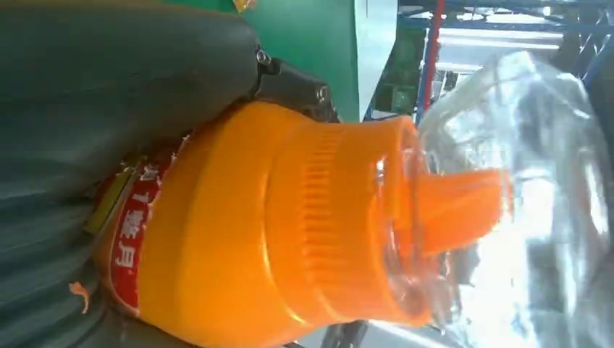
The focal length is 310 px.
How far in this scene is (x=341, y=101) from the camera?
0.87 m

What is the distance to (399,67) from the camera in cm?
252.0

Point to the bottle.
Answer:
[238,246]

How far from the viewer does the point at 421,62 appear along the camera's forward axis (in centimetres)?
250.9

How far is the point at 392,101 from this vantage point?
2723mm
